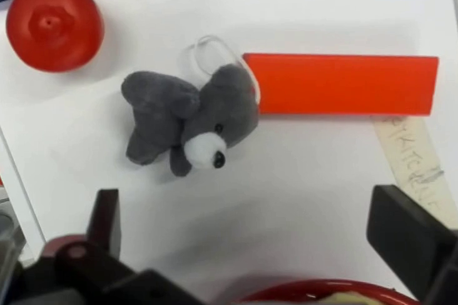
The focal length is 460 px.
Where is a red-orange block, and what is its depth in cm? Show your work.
Pixel: (342, 84)
Edges: (340, 115), (341, 55)
Size in pixels = sqrt((341 - 340)**2 + (115 - 55)**2) = 60 px
Physical size ~ 2.9 cm
Depth = focal length * physical size / size in pixels = 460 * 2.9 / 60 = 22.2 cm
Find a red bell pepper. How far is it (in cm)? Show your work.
Pixel: (55, 24)
Edges: (15, 51), (94, 2)
Size in pixels = sqrt((94 - 15)**2 + (51 - 2)**2) = 93 px
Physical size ~ 3.9 cm
Depth = focal length * physical size / size in pixels = 460 * 3.9 / 93 = 19.3 cm
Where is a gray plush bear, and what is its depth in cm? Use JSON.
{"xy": [189, 109], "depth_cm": 20.1}
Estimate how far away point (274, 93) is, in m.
0.226
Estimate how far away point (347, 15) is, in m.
0.229
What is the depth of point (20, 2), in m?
0.187
